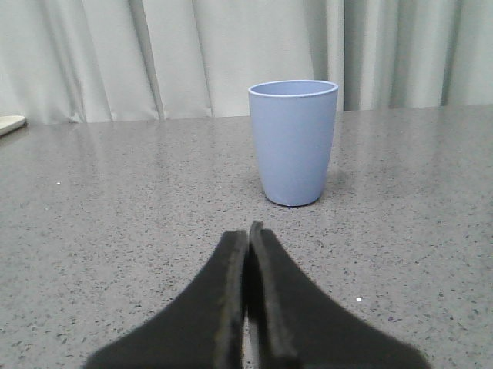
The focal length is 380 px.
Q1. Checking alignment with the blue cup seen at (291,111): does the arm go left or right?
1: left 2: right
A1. 2

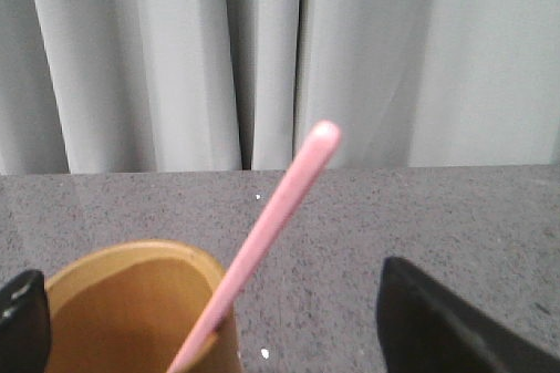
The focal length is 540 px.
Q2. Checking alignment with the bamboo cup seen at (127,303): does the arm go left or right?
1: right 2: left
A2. 2

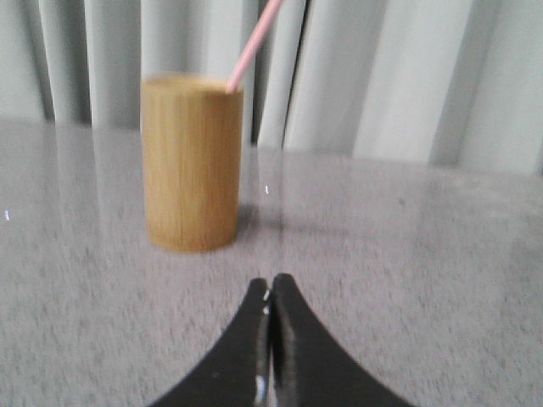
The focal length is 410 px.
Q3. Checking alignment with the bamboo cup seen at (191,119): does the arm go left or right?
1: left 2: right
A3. 1

